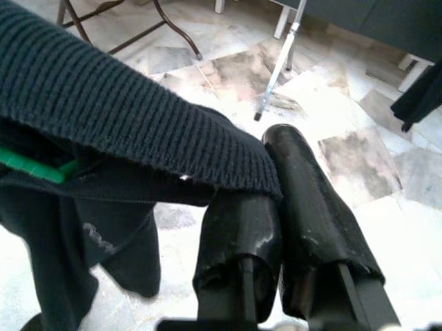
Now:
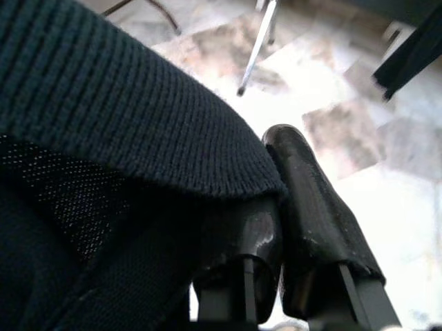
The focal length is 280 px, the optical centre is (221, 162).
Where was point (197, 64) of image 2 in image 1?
[216, 88]
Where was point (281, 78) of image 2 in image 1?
[298, 104]
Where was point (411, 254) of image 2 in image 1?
[429, 290]
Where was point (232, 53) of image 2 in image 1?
[250, 79]
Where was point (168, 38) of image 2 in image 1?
[189, 63]
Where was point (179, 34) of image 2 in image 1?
[200, 59]
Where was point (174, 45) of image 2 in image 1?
[195, 70]
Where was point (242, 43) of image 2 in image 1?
[259, 70]
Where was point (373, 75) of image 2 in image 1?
[390, 105]
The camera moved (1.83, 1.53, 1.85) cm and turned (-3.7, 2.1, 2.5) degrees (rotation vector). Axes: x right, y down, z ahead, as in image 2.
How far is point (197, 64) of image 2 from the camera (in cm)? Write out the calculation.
Match in image 1: (216, 88)
Lens distortion: small
With the camera's turn undone = (216, 88) rotated by (3.7, -2.1, -2.5) degrees = (202, 69)
Parallax in x = 202 − 197 = 5 px, too small to triangulate
Depth by eye ≈ 107.3 cm
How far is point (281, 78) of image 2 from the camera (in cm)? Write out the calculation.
Match in image 1: (298, 104)
Lens distortion: small
With the camera's turn undone = (298, 104) rotated by (3.7, -2.1, -2.5) degrees = (285, 82)
Parallax in x = 285 − 281 = 4 px, too small to triangulate
Depth by eye ≈ 111.6 cm
